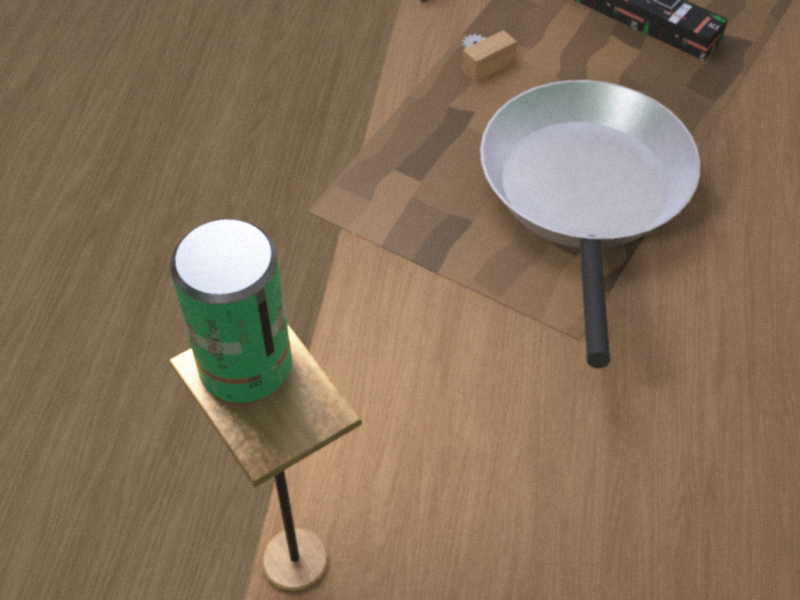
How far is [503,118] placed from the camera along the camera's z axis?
129.1 cm

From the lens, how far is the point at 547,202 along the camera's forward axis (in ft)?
4.128

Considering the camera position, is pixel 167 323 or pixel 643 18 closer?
pixel 643 18

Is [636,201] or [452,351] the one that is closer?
[452,351]

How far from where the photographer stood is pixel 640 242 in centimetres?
122.9

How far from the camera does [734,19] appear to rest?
1.449 metres

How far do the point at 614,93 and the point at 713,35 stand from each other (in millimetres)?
170

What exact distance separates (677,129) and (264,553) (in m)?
0.658

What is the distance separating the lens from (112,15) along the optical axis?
2.869 metres

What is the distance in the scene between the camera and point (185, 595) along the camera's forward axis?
1952 mm

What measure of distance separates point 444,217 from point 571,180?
0.502 ft

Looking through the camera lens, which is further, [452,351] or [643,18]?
[643,18]

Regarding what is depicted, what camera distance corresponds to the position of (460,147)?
51.75 inches

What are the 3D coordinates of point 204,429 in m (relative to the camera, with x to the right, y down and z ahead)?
(-0.370, 0.245, 2.148)

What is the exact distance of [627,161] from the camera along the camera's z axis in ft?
4.249

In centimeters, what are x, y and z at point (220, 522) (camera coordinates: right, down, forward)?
(-32.2, 39.9, 203.3)

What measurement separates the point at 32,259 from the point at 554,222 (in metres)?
1.493
